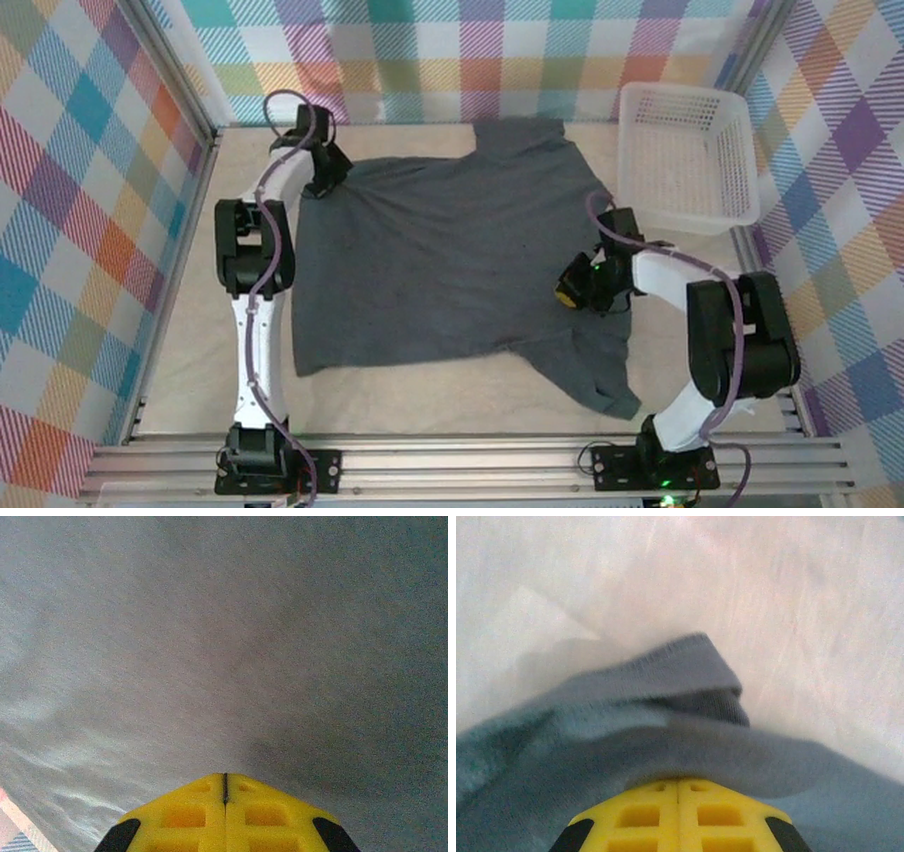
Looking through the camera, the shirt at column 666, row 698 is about 3.7 in away.
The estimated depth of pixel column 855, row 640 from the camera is 5.0 in.
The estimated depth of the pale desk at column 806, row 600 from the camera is 4.6 in.
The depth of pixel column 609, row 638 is 3.6 in.
